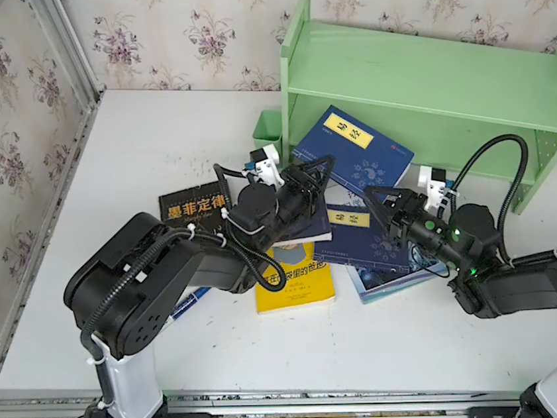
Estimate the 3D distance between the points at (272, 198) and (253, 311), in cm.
28.1
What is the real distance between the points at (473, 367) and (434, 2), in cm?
76.9
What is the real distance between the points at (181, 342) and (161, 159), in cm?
41.4
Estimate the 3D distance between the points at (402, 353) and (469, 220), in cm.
29.6
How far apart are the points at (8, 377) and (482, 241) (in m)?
0.801
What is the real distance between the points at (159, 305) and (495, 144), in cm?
58.4
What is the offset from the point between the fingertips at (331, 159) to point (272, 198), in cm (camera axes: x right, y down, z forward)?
-9.4, 5.0, -15.8
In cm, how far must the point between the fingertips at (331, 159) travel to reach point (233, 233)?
23.7
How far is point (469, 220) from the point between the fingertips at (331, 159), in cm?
26.8
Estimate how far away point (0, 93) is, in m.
0.920
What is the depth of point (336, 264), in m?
0.915
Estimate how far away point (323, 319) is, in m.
0.868
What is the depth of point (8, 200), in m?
0.943
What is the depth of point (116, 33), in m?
1.173
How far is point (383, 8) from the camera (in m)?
1.135
